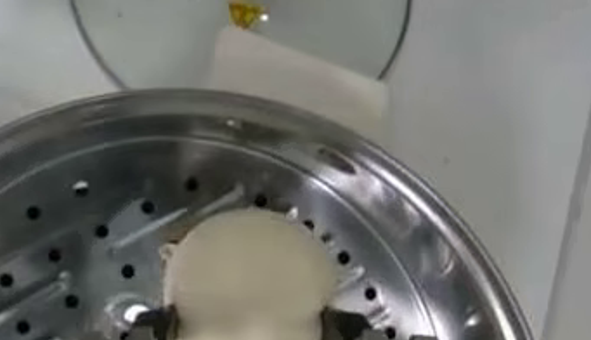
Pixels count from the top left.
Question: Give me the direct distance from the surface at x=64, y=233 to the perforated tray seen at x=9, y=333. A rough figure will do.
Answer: approx 5 centimetres

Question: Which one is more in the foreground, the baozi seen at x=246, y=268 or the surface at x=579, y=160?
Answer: The nearer one is the baozi seen at x=246, y=268.

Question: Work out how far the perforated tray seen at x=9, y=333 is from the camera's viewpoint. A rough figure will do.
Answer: I'd say 25 centimetres.

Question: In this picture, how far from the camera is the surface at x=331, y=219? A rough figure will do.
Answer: Roughly 29 centimetres from the viewpoint.

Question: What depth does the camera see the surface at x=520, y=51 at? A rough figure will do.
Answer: That's 54 centimetres.

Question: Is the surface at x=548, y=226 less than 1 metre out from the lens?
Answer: yes

